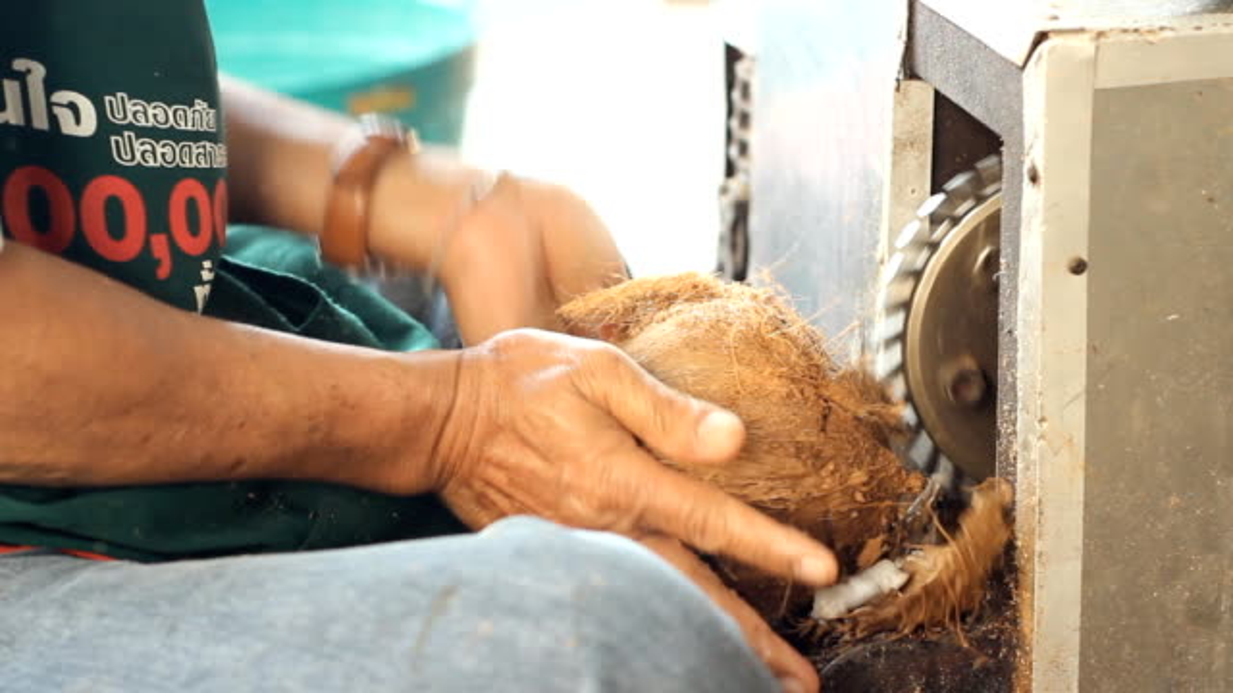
Give an estimate of the distance between the wristwatch at (359, 185) and the circular metal disc at (958, 341).
A. 0.303 m B. 0.192 m C. 0.756 m D. 0.479 m

A

I'd like the distance from the camera to the circular metal disc at (958, 341).
A. 0.957 m B. 0.464 m C. 0.109 m D. 0.225 m

A

If you measured from the camera, would the wristwatch at (359, 185) or the coconut husk at (779, 412) be closer?
A. the wristwatch B. the coconut husk

B

